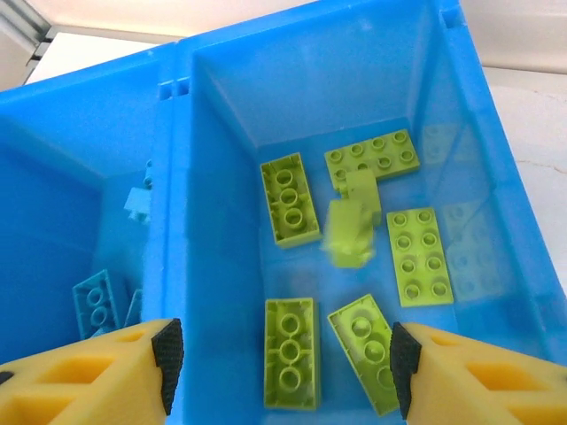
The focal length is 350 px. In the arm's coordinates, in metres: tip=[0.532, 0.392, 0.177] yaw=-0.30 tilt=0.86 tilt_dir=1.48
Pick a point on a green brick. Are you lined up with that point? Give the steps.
Green brick: pixel (422, 276)
Spot straight below the gripper: (337, 343)
Error right in the image ≈ 0.057 m
Error up in the image ≈ 0.041 m
Image right, in the arm's axes = (cos(yaw), sin(yaw)) = (cos(-0.30), sin(-0.30)) = (0.955, -0.296)
Image up, in the arm's axes = (-sin(yaw), cos(yaw)) = (0.296, 0.955)
Move = error right × image right + error up × image up = 0.057 × (0.955, -0.296) + 0.041 × (0.296, 0.955) = (0.067, 0.022) m
Target = tip + move = (0.532, 0.392) + (0.067, 0.022) = (0.599, 0.414) m
Distance to move = √(0.067² + 0.022²) = 0.071 m
Lined up (within 0.02 m)? 0.071 ≥ 0.02, so no
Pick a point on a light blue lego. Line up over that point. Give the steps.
Light blue lego: pixel (101, 298)
Spot straight below the gripper: (337, 343)
Error right in the image ≈ -0.175 m
Error up in the image ≈ 0.031 m
Image right, in the arm's axes = (cos(yaw), sin(yaw)) = (cos(-0.30), sin(-0.30)) = (0.955, -0.296)
Image up, in the arm's axes = (-sin(yaw), cos(yaw)) = (0.296, 0.955)
Move = error right × image right + error up × image up = -0.175 × (0.955, -0.296) + 0.031 × (0.296, 0.955) = (-0.158, 0.081) m
Target = tip + move = (0.532, 0.392) + (-0.158, 0.081) = (0.374, 0.473) m
Distance to move = √((-0.158)² + 0.081²) = 0.178 m
Lined up before moving (within 0.02 m)? 0.178 ≥ 0.02, so no
